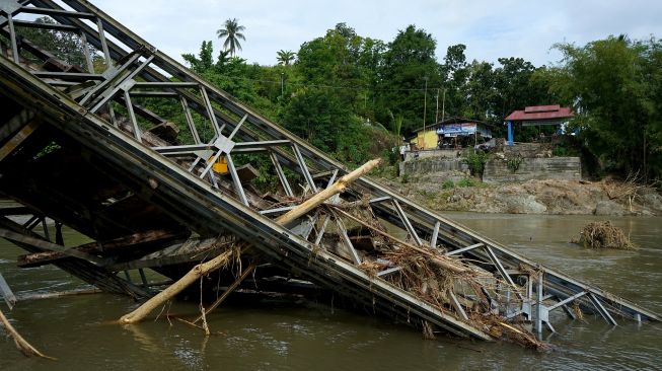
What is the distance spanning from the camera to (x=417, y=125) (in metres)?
65.9

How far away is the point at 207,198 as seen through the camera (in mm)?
6312

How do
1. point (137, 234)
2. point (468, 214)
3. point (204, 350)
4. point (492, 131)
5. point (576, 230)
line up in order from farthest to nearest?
point (492, 131) → point (468, 214) → point (576, 230) → point (137, 234) → point (204, 350)

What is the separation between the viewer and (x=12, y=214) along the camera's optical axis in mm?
8117

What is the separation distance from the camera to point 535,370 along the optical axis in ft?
19.6

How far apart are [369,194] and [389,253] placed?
100cm

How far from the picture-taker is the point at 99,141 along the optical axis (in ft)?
19.8

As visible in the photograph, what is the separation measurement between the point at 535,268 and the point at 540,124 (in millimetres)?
52069

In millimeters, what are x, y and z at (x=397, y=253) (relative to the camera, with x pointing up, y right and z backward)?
(-965, 943, -7230)

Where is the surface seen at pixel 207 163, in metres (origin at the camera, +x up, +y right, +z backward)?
(0.28, -1.59, -6.59)

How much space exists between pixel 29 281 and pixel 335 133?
37157mm

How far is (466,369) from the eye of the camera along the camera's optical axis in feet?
19.5

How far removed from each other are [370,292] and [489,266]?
2.46 m

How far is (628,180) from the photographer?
40.1 metres

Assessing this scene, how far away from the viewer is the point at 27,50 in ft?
24.3

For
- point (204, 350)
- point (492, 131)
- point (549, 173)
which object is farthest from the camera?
point (492, 131)

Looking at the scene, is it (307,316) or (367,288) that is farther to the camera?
(307,316)

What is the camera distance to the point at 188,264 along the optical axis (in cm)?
859

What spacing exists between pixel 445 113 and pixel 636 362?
63.4 meters

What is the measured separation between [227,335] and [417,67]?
62902 millimetres

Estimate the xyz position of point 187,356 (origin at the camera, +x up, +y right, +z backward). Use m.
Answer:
(-2.01, -1.70, -6.04)

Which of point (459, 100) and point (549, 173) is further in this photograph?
point (459, 100)

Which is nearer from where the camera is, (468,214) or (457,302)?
(457,302)
